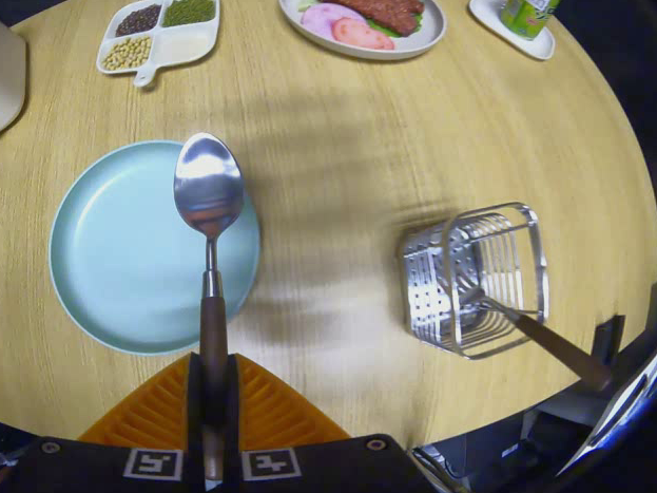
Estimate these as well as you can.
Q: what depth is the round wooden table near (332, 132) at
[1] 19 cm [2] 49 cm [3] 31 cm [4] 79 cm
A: [3]
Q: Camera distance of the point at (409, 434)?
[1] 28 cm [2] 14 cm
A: [1]
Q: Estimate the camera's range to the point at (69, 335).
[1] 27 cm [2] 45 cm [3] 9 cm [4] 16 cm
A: [1]
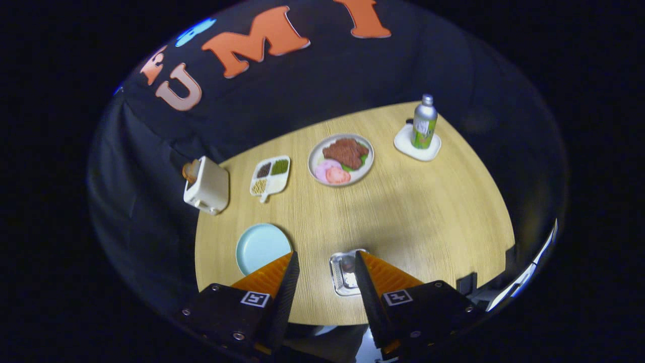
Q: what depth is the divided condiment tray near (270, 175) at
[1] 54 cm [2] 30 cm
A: [1]
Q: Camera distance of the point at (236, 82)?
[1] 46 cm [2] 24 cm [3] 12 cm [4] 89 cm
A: [1]
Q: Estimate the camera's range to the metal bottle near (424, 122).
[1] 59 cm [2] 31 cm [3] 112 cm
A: [2]
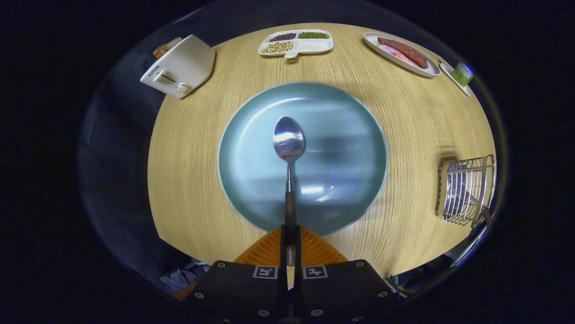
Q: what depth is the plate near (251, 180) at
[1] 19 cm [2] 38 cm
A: [1]
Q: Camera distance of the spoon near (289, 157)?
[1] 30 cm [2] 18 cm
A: [2]
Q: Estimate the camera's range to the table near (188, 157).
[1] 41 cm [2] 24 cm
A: [2]
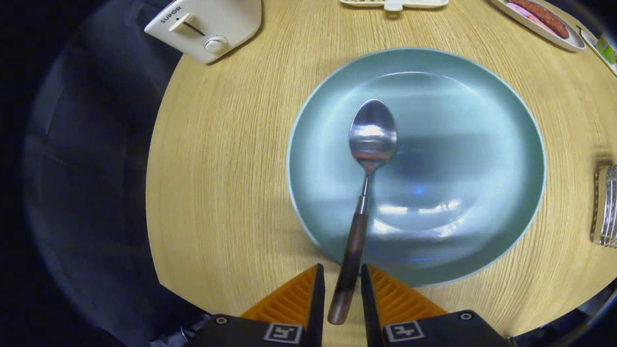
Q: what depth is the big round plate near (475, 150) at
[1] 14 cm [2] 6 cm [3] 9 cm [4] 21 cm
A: [1]
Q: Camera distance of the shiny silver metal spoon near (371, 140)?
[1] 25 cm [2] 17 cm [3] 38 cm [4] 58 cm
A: [2]
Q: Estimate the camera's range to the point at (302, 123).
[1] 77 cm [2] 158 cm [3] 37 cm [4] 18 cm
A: [4]
